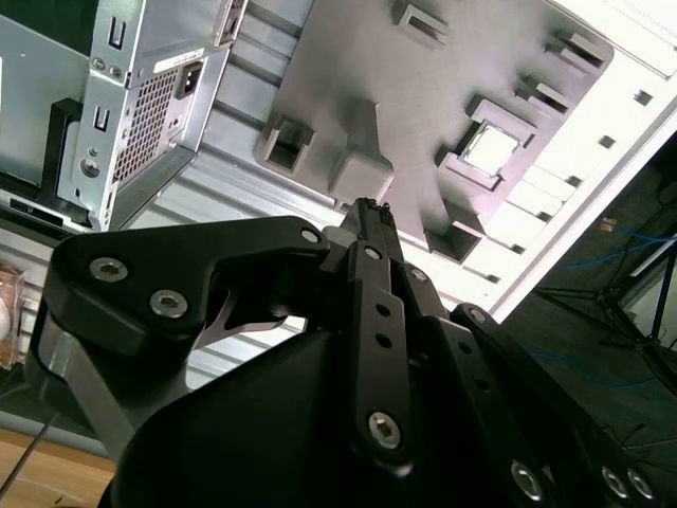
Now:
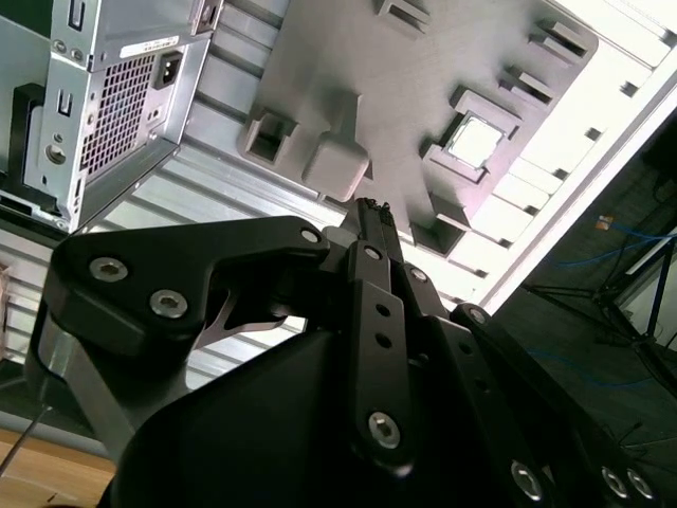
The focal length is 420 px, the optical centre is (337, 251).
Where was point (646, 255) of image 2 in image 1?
[650, 257]
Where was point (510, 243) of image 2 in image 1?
[523, 249]
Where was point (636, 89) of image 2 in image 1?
[650, 98]
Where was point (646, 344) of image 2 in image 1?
[651, 346]
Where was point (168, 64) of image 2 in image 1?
[190, 73]
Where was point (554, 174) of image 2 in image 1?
[568, 181]
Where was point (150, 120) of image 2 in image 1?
[171, 128]
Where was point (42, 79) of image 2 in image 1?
[78, 95]
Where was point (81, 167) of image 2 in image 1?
[114, 180]
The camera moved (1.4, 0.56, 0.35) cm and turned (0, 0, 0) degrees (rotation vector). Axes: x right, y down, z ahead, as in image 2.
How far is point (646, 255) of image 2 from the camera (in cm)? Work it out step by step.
Same point in image 1: (650, 257)
Lens distortion: small
With the camera's turn undone = (650, 257) rotated by (0, 0, 0) degrees = (650, 257)
Parallax in x = 650 - 646 = 4 px, too small to triangulate
Depth ≈ 110.0 cm
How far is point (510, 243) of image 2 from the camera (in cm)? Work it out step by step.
Same point in image 1: (523, 249)
Lens distortion: small
With the camera's turn undone = (523, 249) rotated by (0, 0, 0) degrees = (523, 249)
Parallax in x = 523 - 510 = 13 px
Pixels from centre = 523 - 337 = 186 px
Depth = (focal length × move right - pixels from centre × move ahead) / parallax = (420 × 1.4 - 186 × 0.35) / 13 = (588 - 65.1) / 13 = 522.9 / 13 = 40.2 cm
